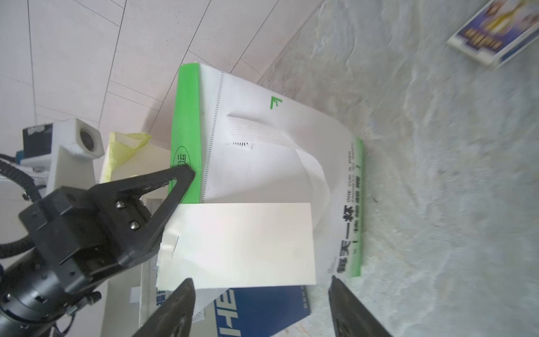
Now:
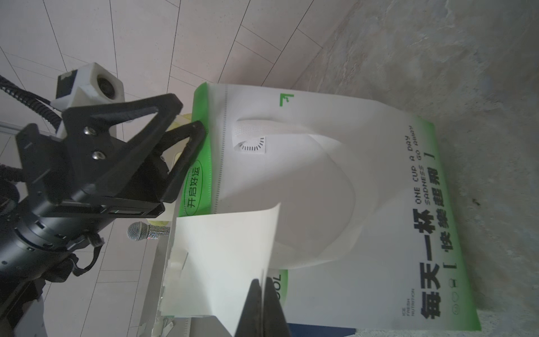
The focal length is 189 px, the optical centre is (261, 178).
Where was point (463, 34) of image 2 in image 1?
[358, 86]
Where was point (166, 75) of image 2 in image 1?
[102, 90]
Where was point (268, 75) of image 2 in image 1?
hidden
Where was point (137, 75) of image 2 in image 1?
[61, 89]
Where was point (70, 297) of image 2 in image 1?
out of view
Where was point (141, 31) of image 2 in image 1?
[71, 44]
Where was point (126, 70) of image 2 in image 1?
[46, 82]
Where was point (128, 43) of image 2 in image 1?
[51, 55]
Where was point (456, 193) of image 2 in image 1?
[364, 195]
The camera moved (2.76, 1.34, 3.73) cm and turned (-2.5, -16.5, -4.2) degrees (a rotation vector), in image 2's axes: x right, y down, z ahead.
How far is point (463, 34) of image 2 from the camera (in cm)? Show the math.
In image 1: (358, 86)
Lens distortion: small, but non-square pixels can throw off triangulation
Depth: about 23.5 cm
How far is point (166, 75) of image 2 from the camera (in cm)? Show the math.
In image 1: (102, 90)
Lens distortion: small, but non-square pixels can throw off triangulation
Depth: about 53.4 cm
